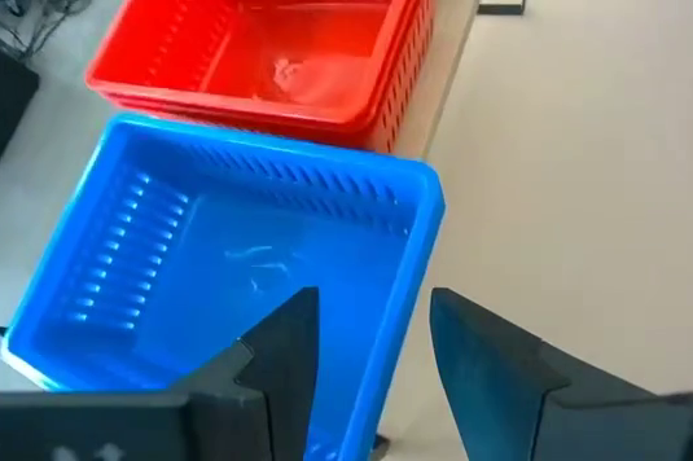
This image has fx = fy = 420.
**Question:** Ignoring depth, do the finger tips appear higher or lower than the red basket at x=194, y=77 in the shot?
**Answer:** The finger tips are lower in the shot.

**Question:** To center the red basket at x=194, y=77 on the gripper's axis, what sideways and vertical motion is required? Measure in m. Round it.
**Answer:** It's 0.10m to the left and 0.06m up in the gripper's frame.

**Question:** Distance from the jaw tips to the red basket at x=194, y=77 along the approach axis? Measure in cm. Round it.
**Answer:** 18cm more.

